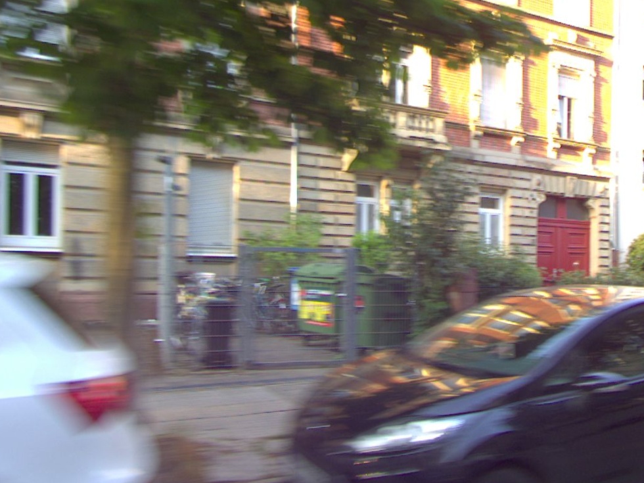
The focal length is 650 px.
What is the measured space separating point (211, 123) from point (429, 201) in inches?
144

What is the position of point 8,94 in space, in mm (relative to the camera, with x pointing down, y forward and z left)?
(-2702, 13408, 5990)

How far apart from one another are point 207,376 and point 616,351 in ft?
17.8

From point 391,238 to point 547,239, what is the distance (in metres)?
11.7

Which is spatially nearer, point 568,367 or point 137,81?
point 568,367

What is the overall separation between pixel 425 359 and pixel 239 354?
5.58 metres

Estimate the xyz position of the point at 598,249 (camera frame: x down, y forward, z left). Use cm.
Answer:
(24, 2024, -902)

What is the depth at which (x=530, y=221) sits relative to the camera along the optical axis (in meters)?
19.1

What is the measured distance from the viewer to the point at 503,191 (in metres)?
18.8

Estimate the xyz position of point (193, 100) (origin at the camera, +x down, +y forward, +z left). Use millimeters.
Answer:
(-1391, 6959, 1305)

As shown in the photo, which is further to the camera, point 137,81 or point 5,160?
point 5,160

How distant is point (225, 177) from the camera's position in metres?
15.6

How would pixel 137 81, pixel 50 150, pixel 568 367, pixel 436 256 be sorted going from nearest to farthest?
pixel 568 367 < pixel 137 81 < pixel 436 256 < pixel 50 150

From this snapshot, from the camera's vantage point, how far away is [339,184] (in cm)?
1640

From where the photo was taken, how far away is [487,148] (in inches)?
723

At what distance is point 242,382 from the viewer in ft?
26.7

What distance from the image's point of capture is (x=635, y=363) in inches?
165

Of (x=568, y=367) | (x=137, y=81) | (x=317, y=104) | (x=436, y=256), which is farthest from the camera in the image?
(x=436, y=256)

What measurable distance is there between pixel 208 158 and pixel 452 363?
12403 mm

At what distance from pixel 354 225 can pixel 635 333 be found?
13.1 meters

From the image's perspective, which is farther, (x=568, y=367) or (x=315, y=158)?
(x=315, y=158)

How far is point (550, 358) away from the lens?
3.49 meters

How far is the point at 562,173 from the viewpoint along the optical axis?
19642 mm
